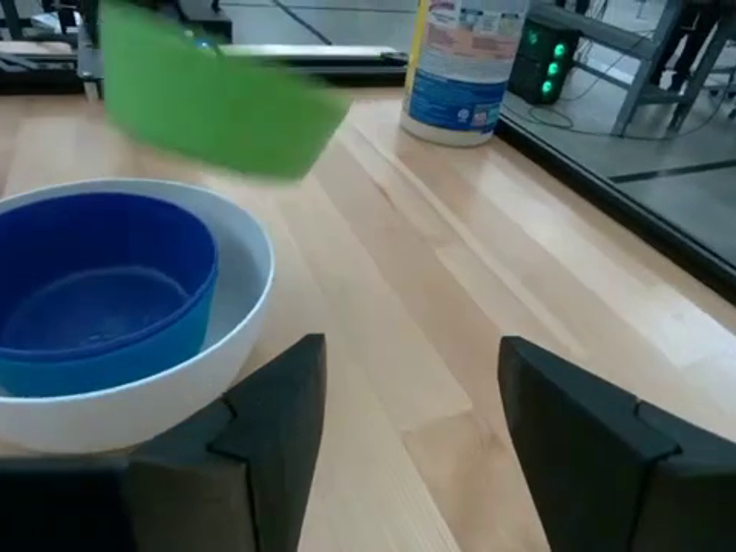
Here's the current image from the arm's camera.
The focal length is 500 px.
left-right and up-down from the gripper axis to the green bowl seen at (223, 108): 2.7 inches left, 1.9 inches up
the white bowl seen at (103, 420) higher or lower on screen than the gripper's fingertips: lower
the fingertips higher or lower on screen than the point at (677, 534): higher
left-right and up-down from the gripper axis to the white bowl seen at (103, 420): 4.3 inches left, 2.3 inches down
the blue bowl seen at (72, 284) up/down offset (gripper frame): 1.8 inches down
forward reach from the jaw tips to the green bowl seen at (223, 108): 4.3 inches
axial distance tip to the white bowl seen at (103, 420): 2.2 inches
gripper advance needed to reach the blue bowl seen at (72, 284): 6.3 inches
